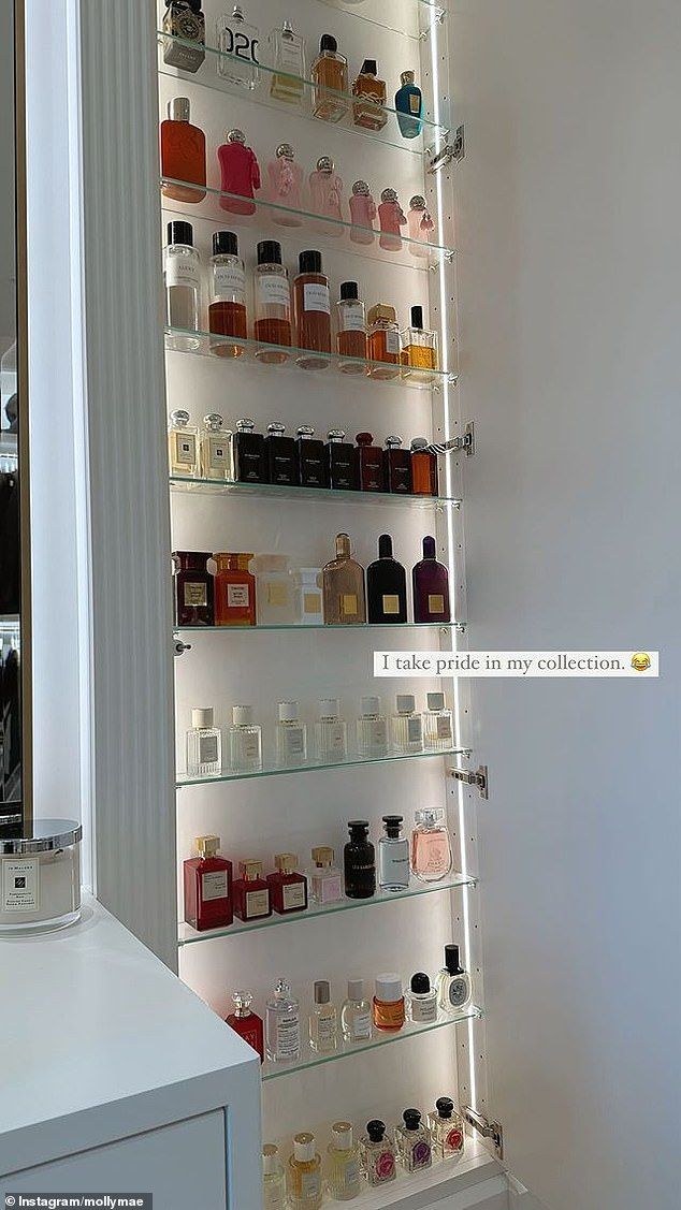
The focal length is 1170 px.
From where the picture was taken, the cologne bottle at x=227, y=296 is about 6.0 feet away.
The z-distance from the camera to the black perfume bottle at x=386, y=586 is 6.4 feet.
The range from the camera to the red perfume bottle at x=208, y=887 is 5.7 feet.
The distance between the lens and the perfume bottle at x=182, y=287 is 5.8 feet.
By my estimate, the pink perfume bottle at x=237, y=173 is 6.0 feet from the camera.
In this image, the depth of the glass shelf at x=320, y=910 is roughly 6.0 feet.
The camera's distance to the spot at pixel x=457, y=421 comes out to 6.6 feet.
